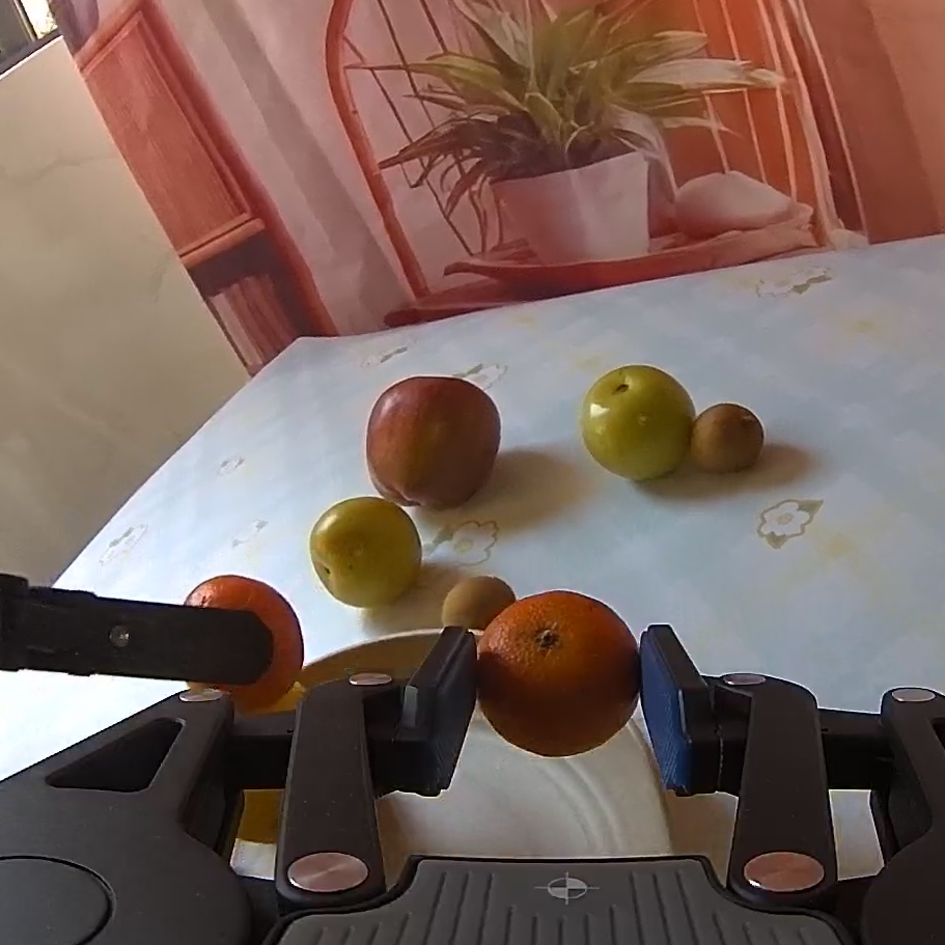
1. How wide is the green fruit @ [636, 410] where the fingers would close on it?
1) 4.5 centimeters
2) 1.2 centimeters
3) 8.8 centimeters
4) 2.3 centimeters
1
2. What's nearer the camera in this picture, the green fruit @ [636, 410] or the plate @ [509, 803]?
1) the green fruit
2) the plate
2
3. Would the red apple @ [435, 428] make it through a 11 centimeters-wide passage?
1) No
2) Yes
2
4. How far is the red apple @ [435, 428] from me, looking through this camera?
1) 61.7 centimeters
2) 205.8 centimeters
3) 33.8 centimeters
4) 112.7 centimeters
3
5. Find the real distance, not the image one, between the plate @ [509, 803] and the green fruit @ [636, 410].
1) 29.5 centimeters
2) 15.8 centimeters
2
